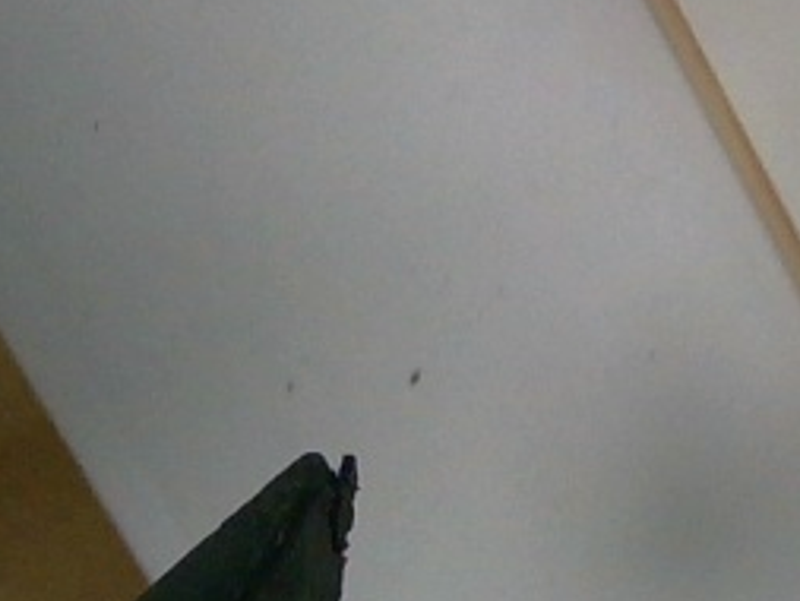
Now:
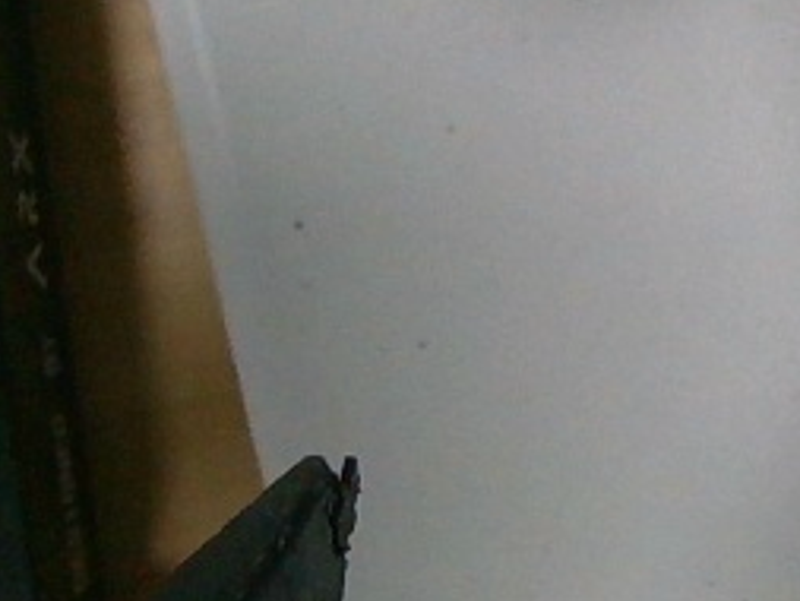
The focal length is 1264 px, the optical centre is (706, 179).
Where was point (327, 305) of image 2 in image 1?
out of view
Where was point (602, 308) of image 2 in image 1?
[246, 62]
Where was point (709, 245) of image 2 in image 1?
out of view
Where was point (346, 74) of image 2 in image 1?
out of view
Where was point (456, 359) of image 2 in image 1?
[123, 132]
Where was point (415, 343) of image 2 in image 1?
[81, 126]
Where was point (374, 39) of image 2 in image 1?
out of view
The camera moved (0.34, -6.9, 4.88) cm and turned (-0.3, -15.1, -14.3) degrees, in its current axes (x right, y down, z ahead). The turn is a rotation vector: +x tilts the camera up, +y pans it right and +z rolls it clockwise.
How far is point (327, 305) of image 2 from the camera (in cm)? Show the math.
Match in image 1: out of view, so can't triangulate
Depth by eye ≈ 24.6 cm
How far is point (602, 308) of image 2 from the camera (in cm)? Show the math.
Match in image 1: (246, 62)
Lens distortion: small
Corrected for the turn = (246, 62) rotated by (0.3, 15.1, 14.3) degrees = (635, -2)
Parallax in y = -2 − 308 = -310 px
Pixels from centre = -2 − 179 = -181 px
Depth = (focal length × move down − pixels from centre × move ahead) / parallax = (1264 × (-6.9) − (-181) × 4.88) / (-310) = (-8721.6 − (-883.28)) / (-310) = -7838.32 / (-310) = 25.3 cm
